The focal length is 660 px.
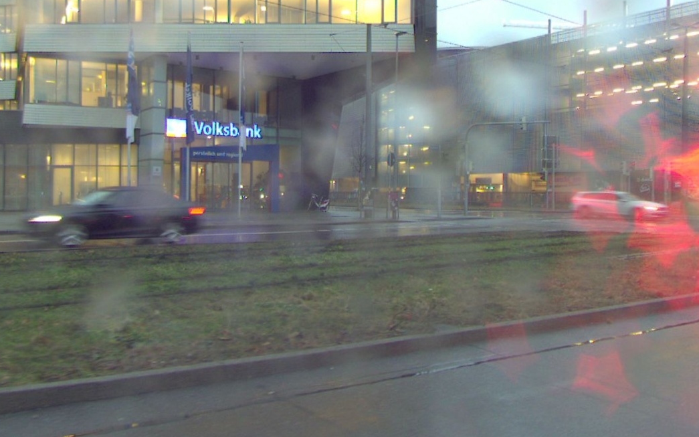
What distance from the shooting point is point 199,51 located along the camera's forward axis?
35012mm

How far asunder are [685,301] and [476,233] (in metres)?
11.0

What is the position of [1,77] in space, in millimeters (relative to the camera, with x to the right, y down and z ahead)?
(-27900, -10848, 49326)

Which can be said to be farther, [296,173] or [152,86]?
[296,173]

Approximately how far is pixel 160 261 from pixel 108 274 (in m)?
1.68

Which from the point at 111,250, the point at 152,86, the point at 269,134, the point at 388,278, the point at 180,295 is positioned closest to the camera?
the point at 180,295

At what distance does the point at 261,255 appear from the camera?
12.4 metres

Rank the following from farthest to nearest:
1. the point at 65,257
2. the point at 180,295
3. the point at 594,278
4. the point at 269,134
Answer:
1. the point at 269,134
2. the point at 65,257
3. the point at 594,278
4. the point at 180,295

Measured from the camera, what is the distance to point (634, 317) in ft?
28.0

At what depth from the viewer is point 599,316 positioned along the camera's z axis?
818cm

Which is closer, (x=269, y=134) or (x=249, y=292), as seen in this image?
(x=249, y=292)

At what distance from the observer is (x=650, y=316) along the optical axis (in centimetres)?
836

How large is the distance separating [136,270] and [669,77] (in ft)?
284

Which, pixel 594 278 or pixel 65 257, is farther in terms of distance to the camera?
pixel 65 257

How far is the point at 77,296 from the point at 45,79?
30386 millimetres

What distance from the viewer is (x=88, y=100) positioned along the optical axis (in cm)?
3488

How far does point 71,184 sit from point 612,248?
30.0 metres

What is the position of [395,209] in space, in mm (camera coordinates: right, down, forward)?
(2145, -429, 32651)

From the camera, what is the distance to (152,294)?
7.82 metres

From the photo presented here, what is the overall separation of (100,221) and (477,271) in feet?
30.8

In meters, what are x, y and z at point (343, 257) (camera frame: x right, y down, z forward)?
(-0.14, 0.70, 12.48)

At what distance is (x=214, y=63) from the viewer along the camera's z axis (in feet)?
126

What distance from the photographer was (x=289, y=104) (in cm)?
4449
